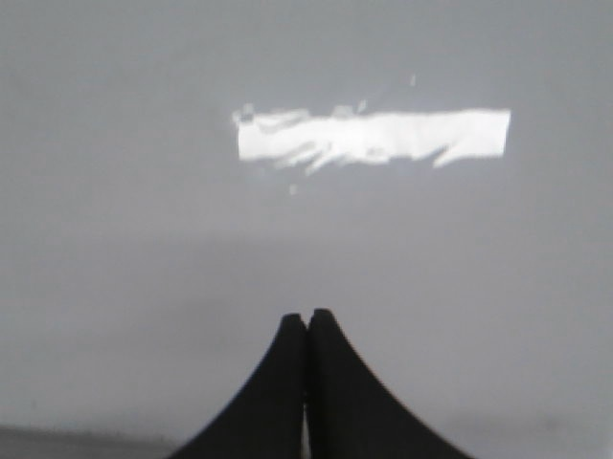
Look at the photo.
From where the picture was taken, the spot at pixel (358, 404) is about 2.9 in away.
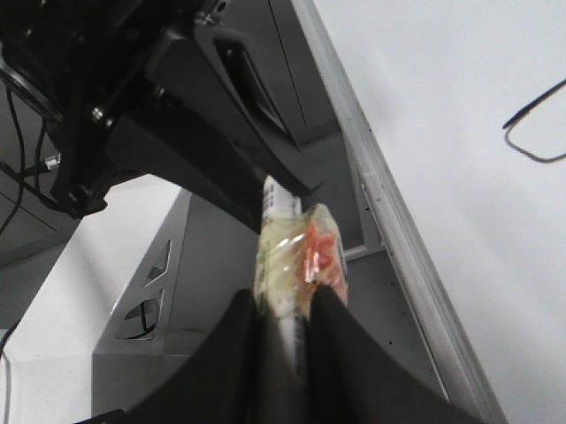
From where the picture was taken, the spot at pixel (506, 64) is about 8.4 in away.
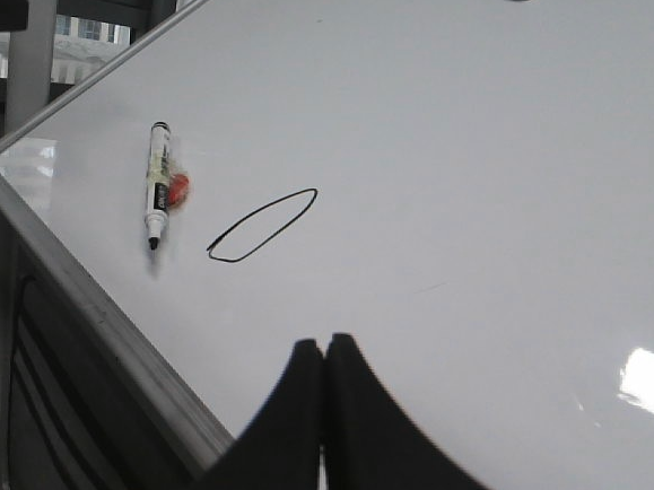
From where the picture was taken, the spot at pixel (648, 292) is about 10.5 in away.
